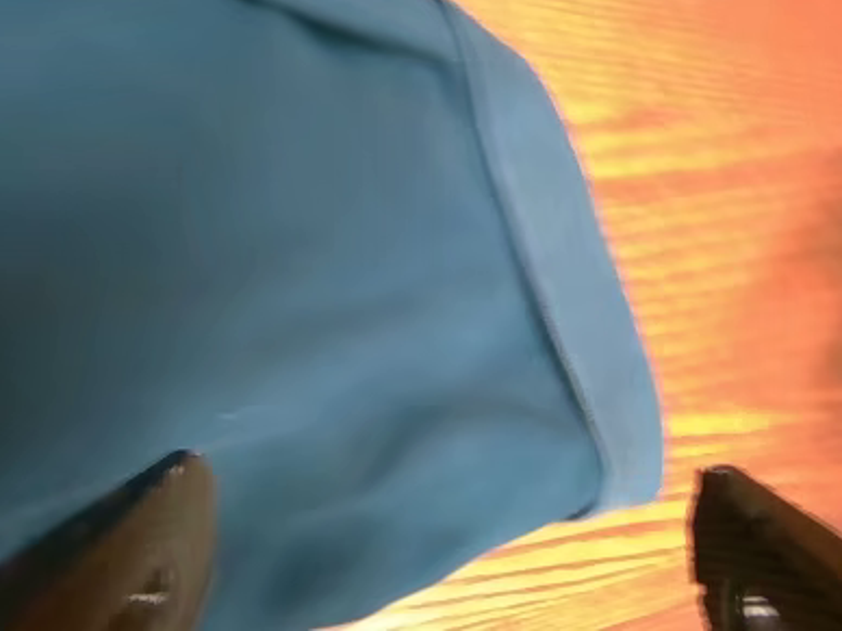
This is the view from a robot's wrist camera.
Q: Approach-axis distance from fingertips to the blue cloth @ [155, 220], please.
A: 107 mm
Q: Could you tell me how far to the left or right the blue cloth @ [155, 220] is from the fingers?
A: Left 83 mm
